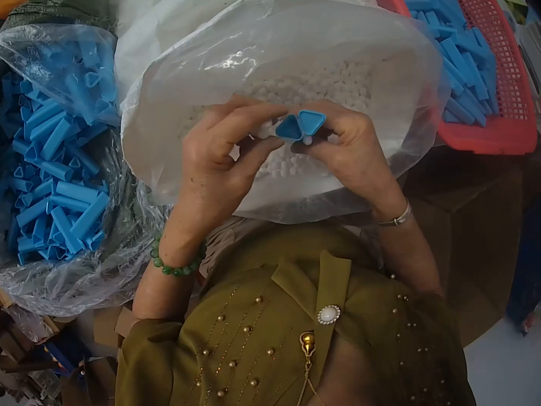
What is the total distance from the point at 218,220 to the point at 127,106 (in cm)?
13.1

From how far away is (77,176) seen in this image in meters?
0.336

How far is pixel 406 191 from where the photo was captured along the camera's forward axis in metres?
0.549

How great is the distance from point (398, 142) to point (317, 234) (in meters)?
0.171

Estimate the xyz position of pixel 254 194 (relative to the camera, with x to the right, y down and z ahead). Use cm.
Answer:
(-2.1, -1.2, 31.1)

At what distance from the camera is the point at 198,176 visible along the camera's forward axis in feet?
0.559

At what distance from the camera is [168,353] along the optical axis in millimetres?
173

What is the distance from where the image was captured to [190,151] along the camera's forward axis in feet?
0.530

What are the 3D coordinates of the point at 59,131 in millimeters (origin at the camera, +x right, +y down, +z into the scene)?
(-316, -120, 239)

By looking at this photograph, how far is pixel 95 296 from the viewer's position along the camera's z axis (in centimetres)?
33.2

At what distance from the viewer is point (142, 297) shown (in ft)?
0.794

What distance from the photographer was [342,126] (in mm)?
203

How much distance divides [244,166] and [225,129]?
0.036m

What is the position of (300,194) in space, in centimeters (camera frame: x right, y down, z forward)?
(3.9, -1.2, 30.3)

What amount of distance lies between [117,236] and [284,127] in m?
0.325

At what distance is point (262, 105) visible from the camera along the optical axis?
0.175 m
